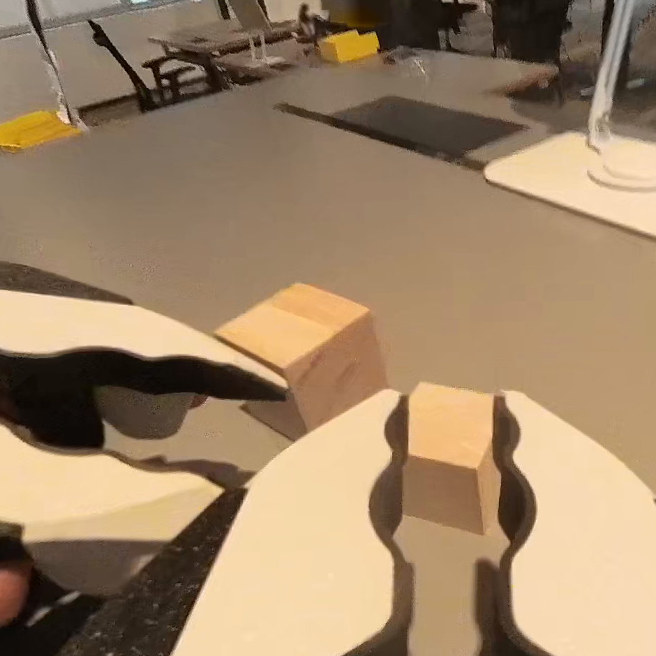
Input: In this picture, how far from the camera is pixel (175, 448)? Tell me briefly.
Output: Roughly 28.9 cm.
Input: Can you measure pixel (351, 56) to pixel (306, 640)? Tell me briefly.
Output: approx 393.8 cm
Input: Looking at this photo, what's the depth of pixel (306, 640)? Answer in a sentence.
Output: Its depth is about 6.5 cm.
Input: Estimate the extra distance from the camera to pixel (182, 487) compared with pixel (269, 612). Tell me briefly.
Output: Around 8.9 cm deeper.
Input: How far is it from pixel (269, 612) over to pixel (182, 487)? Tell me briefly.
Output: Best guess: 9.4 cm.
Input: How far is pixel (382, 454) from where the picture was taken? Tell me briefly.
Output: Maybe 9.8 cm.
